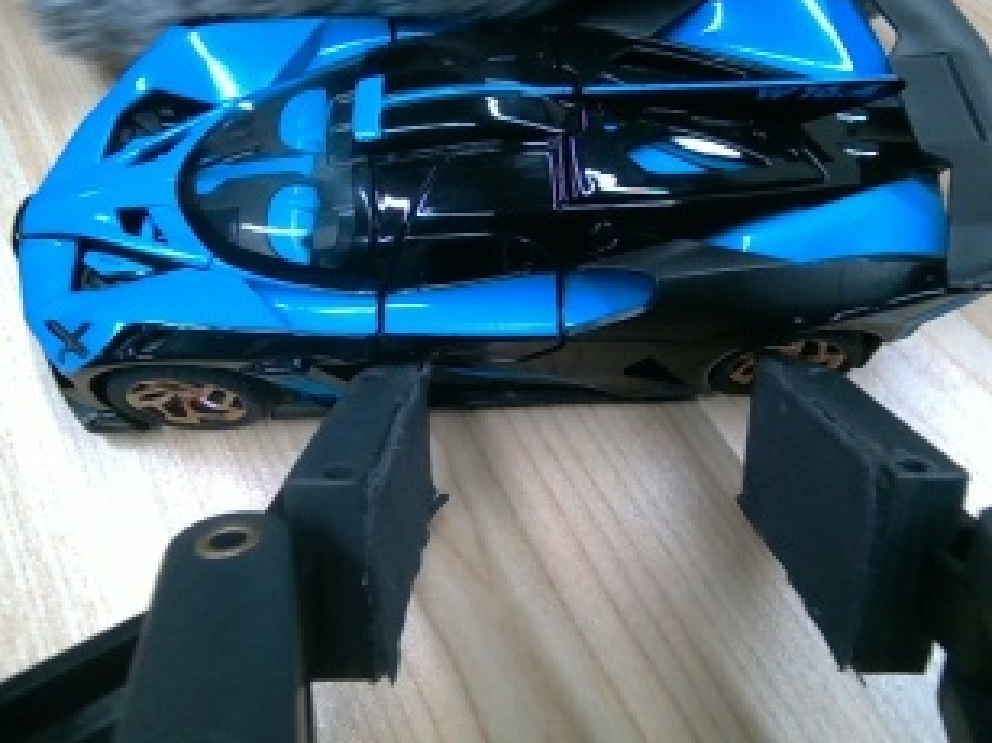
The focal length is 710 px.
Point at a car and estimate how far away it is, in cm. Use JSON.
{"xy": [580, 201], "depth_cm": 8.2}
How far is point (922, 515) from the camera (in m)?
0.064
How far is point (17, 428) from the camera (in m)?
0.115
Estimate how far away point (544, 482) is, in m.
0.110
